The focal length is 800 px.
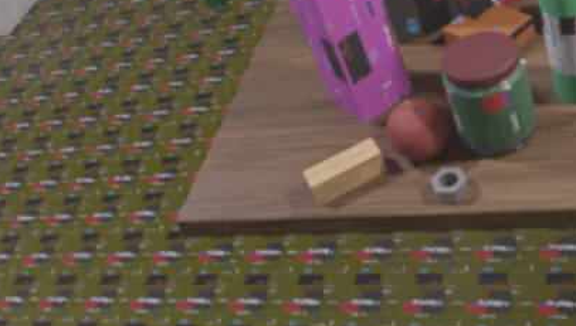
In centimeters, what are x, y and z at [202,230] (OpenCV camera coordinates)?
(-9.6, 7.5, 91.4)

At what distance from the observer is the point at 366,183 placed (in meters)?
0.848

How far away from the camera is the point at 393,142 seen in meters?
0.821

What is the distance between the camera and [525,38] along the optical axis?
3.002ft

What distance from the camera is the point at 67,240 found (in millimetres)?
2485

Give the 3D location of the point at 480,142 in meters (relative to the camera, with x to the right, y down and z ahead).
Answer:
(0.195, -0.021, 0.795)

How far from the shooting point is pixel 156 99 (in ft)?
9.401

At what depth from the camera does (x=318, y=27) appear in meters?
0.846

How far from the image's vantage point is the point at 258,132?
3.202 feet

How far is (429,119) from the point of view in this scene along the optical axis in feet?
2.635

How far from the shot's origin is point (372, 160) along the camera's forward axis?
0.836 metres
